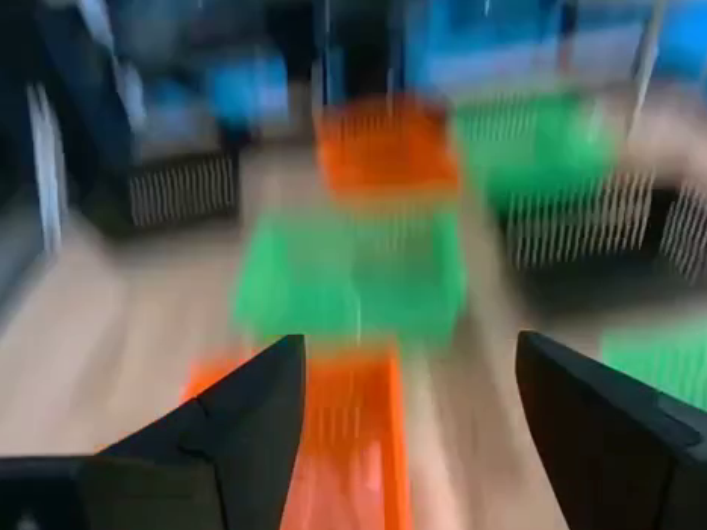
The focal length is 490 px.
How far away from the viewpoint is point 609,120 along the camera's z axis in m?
0.505

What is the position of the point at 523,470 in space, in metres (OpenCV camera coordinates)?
(0.093, 0.113, 0.266)

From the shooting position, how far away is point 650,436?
6.2 centimetres

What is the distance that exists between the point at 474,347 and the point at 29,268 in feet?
1.462

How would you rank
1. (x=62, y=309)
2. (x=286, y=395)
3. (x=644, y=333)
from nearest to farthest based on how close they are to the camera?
(x=286, y=395), (x=644, y=333), (x=62, y=309)

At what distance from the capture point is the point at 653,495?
61 millimetres

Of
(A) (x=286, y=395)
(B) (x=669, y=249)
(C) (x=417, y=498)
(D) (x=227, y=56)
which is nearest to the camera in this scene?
(A) (x=286, y=395)

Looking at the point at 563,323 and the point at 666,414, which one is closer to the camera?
the point at 666,414

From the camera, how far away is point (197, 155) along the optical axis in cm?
60.3

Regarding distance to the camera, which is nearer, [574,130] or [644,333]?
[644,333]

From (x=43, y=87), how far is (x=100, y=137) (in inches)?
3.26

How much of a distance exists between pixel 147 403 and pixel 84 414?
0.146 ft

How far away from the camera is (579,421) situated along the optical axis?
3.08 inches

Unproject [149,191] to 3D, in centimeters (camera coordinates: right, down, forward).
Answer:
(-22.9, -8.2, 56.0)

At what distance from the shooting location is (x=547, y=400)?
0.089 m

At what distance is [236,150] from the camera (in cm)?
60.9

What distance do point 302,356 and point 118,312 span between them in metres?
0.385

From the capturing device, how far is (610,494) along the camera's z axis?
0.232ft

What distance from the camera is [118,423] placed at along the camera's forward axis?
0.333 metres

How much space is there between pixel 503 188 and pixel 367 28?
0.264 m

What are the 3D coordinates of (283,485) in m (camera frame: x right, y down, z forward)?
(-0.012, 0.039, 0.087)

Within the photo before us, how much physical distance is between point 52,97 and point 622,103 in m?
0.651

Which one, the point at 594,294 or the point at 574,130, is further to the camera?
the point at 574,130
